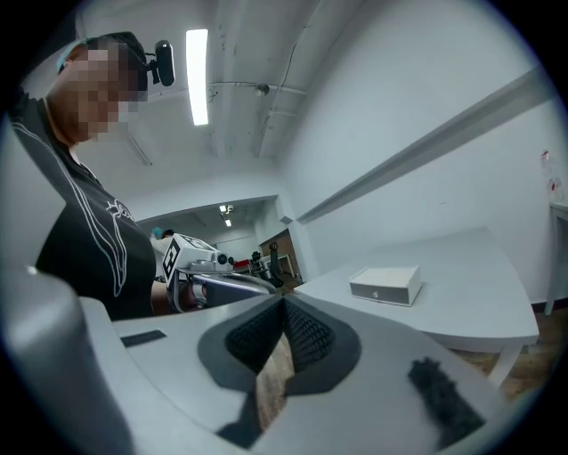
Depth ordering question: the box at 386,286 in front of the spot at pixel 205,190 relative to the camera? Yes or no?
=> yes
whats closer to the camera the spot at pixel 325,294 or the spot at pixel 367,165
=> spot at pixel 325,294
For the spot at pixel 204,190 and the spot at pixel 349,194, whose distance to the camera is larger?
=> spot at pixel 204,190
What's the range from the camera to the spot at pixel 228,124 in feet? Roughly is fine. Number only.
=> 6
Quick one: depth of the spot at pixel 219,183 in feet? Roughly is fine. Number only.
=> 8
